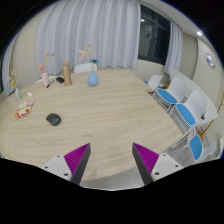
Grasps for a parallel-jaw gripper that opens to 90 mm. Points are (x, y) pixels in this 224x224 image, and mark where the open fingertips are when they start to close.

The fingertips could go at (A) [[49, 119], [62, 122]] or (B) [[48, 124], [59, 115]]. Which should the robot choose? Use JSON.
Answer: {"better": "B", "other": "finger_hits_object"}

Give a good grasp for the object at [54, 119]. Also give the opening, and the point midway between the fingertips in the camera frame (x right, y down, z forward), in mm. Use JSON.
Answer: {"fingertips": [[49, 126], [61, 116]], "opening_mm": 88, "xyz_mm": [-295, 48, 384]}

